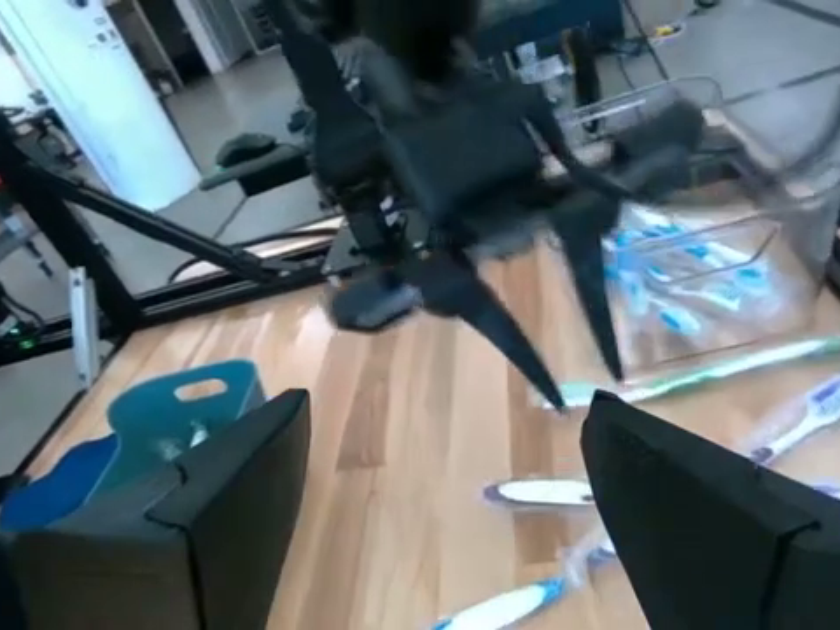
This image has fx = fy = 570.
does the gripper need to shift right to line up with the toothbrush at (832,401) Yes.
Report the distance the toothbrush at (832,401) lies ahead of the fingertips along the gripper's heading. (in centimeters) 18.6 centimeters.
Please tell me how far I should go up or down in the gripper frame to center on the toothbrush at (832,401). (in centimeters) Down by 10.1 centimeters.
